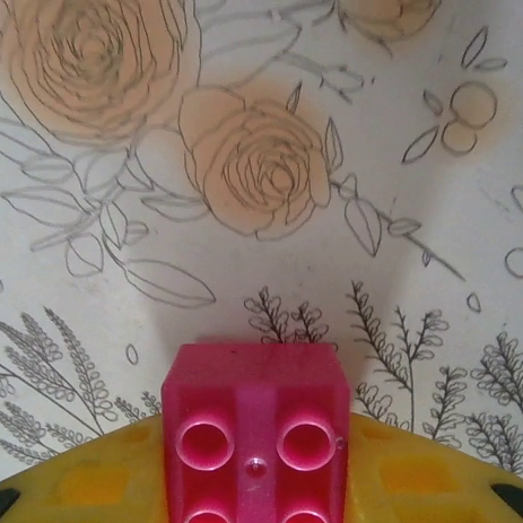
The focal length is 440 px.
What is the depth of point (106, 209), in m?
0.091
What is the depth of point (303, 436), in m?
0.076
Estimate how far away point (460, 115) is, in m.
0.083
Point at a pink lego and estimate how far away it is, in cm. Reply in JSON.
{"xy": [256, 417], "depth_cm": 7.6}
